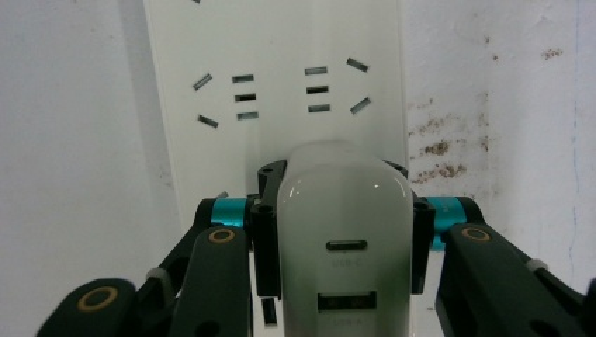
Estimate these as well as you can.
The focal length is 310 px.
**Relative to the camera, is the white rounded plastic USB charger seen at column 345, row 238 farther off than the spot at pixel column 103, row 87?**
No

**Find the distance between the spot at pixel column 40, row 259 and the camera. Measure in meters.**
0.151 m

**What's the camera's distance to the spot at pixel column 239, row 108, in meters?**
0.108 m

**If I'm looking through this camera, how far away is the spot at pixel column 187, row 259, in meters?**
0.074 m

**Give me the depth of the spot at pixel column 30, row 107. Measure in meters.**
0.139 m

